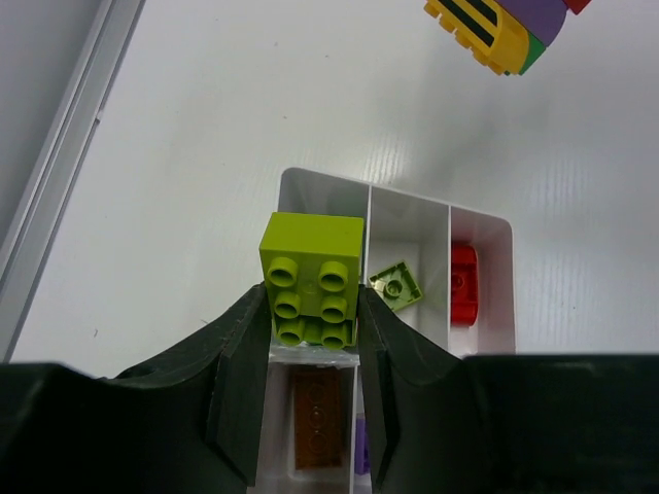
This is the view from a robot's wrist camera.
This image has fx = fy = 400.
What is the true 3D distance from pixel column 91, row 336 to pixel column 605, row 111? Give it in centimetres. Roughly 47.9 cm in a straight line.
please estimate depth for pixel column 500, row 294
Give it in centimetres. I'd estimate 26.8 cm.
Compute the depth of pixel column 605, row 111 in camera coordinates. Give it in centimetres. It's about 35.4 cm away.
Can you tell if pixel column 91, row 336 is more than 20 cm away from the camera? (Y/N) Y
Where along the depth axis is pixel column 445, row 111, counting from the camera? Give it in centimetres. Estimated at 35.9 cm.
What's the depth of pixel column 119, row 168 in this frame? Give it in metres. It's 0.357 m away.
